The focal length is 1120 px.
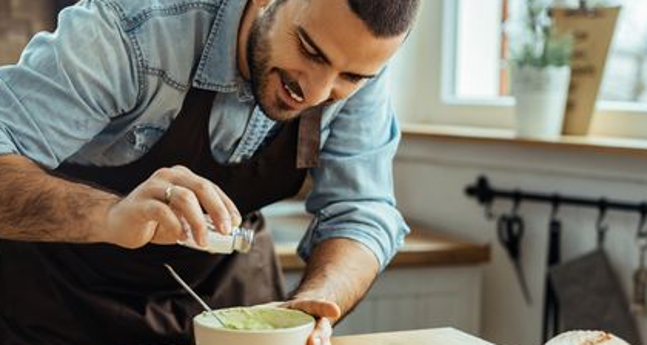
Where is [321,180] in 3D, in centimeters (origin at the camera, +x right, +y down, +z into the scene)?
(0, 1, 174)

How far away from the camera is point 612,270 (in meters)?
2.16

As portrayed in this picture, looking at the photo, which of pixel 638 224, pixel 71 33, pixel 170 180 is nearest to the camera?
pixel 170 180

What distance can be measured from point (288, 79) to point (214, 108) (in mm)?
207

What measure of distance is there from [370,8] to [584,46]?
1.06 m

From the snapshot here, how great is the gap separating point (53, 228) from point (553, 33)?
135cm

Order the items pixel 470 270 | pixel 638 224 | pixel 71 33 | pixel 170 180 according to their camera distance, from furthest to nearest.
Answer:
1. pixel 470 270
2. pixel 638 224
3. pixel 71 33
4. pixel 170 180

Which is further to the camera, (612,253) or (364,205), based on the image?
(612,253)

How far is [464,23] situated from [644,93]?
2.05ft

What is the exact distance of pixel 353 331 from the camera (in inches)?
98.0

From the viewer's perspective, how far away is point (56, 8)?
2.83m

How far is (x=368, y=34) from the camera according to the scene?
1387 mm

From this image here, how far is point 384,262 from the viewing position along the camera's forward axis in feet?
5.54

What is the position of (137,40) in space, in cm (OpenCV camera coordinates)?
(-25, -18, 152)

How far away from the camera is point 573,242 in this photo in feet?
7.46

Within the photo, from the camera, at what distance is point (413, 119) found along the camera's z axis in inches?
116

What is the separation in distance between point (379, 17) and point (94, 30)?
15.2 inches

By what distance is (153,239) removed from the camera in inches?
50.9

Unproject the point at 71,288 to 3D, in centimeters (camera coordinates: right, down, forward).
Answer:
(-37, 17, 165)

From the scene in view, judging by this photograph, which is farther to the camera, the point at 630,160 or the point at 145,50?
the point at 630,160

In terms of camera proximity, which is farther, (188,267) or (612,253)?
(612,253)

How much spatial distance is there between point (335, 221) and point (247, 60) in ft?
0.98

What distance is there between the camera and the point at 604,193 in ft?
7.17
